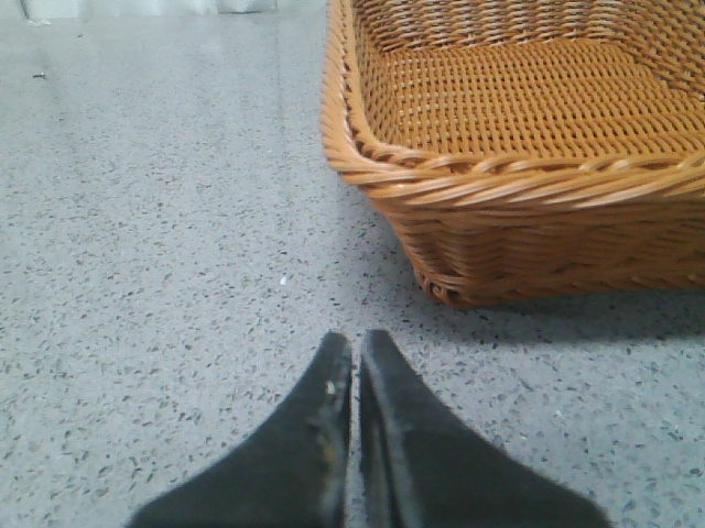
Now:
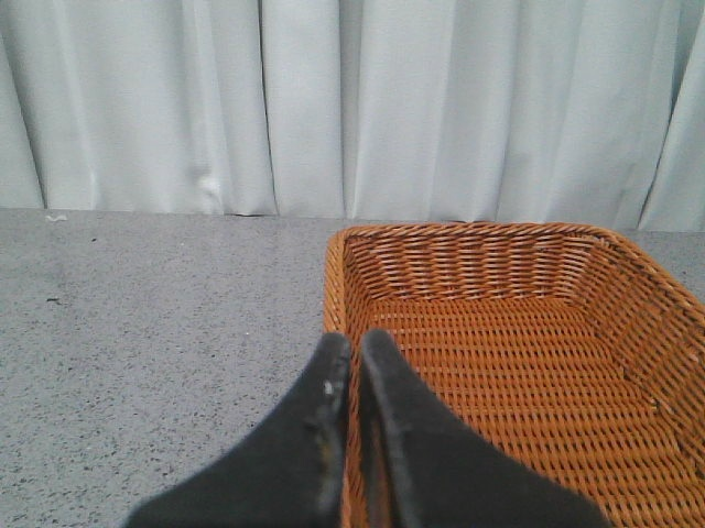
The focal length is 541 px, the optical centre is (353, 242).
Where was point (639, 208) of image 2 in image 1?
out of view
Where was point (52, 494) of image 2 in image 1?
[49, 201]
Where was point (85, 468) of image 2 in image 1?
[83, 182]
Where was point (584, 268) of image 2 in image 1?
[623, 0]
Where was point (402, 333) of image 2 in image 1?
[418, 74]
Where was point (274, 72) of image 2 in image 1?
out of view
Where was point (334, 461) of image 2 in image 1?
on the gripper
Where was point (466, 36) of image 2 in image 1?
out of view
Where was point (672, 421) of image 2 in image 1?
out of view
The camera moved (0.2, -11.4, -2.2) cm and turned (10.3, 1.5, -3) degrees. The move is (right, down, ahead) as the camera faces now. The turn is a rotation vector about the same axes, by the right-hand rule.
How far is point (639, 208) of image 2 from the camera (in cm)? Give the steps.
In image 1: out of view, so can't triangulate
Estimated depth ≈ 62.5 cm
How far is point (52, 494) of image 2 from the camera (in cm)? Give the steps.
In image 1: (49, 201)
Lens distortion: small
Without the rotation = (49, 201) rotated by (-10.3, -1.5, 3) degrees = (30, 282)
Parallax in y = 282 - 494 = -212 px
Pixels from centre = 282 - 242 = 40 px
Depth = (focal length × move down - pixels from centre × move ahead) / parallax = (541 × (-11.4) - 40 × (-2.2)) / (-212) = (-6167.4 - (-88)) / (-212) = -6079.4 / (-212) = 28.7 cm
